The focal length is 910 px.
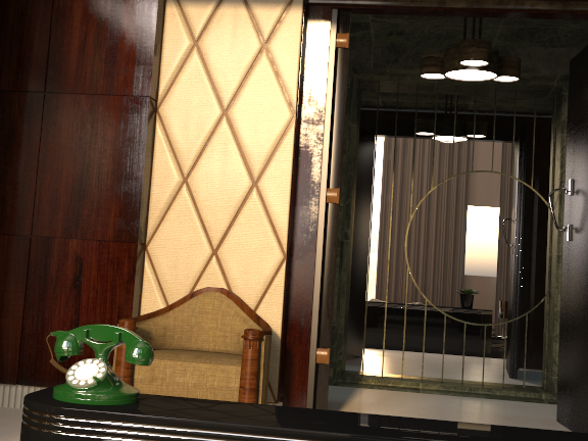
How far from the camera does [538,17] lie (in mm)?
3861

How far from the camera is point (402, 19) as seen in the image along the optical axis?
485 cm

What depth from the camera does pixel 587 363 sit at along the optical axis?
397 cm

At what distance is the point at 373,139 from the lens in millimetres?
5636

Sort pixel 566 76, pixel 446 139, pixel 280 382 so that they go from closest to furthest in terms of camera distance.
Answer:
1. pixel 280 382
2. pixel 566 76
3. pixel 446 139

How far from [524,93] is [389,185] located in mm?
996

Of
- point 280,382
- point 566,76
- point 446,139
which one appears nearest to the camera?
point 280,382

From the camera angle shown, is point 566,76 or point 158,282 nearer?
point 158,282

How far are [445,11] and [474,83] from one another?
1.61 metres

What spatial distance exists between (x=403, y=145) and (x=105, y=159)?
7.82 feet

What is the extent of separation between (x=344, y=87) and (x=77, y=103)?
114 cm

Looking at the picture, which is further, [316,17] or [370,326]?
[370,326]

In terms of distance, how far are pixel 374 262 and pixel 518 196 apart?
0.96 meters

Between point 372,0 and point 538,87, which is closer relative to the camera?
point 372,0

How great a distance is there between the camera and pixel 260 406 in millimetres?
1659

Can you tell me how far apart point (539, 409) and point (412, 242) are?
1.26 m

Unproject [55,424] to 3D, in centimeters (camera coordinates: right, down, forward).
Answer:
(-39, 34, 150)

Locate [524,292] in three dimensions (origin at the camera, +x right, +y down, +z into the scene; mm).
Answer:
(1378, 429, 5465)

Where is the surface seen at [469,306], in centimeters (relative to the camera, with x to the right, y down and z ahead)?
(105, 52, 550)

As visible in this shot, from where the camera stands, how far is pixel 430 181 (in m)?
5.58

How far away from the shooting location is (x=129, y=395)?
1.58 metres

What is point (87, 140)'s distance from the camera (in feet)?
12.3

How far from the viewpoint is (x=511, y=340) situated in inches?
215
